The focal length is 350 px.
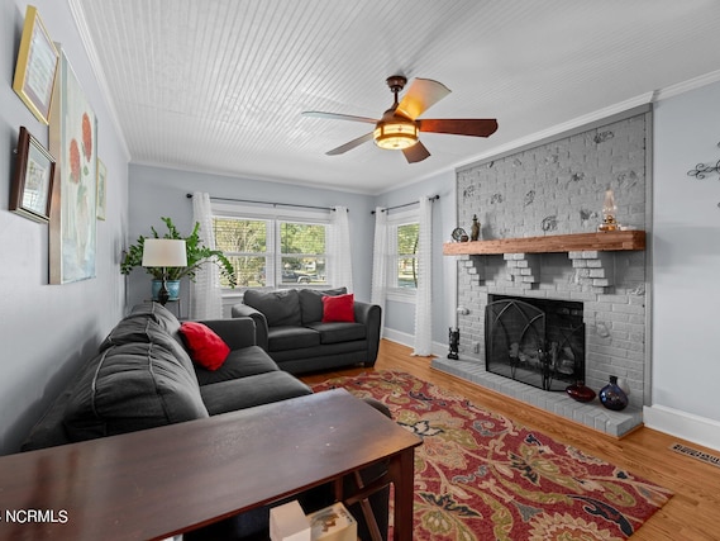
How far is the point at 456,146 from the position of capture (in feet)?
12.5

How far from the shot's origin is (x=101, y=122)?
2.51m

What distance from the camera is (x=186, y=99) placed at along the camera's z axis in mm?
2768

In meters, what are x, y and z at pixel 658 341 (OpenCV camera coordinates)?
(2.29, 0.54, 2.67)

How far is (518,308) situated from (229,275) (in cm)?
361

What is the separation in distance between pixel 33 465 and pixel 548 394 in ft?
11.2

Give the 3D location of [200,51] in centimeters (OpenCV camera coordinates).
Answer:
(-98, -134, 214)

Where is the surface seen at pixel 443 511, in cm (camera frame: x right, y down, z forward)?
(43, 122, 177)

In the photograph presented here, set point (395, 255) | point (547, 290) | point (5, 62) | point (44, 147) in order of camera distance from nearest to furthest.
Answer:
point (5, 62)
point (44, 147)
point (547, 290)
point (395, 255)

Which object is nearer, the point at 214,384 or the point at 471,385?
the point at 214,384

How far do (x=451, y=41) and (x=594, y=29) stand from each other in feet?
2.53

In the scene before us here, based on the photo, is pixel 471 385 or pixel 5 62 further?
pixel 471 385

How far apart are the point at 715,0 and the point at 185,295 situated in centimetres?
525

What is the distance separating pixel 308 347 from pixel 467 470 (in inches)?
84.8

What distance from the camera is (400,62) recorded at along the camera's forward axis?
7.43ft

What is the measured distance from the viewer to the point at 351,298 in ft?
14.7

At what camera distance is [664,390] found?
262 centimetres

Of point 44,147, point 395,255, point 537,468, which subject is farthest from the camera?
point 395,255

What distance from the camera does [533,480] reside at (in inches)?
79.1

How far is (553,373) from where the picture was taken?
3.34 meters

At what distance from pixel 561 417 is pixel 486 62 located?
8.97ft

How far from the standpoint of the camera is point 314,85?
2.55 m
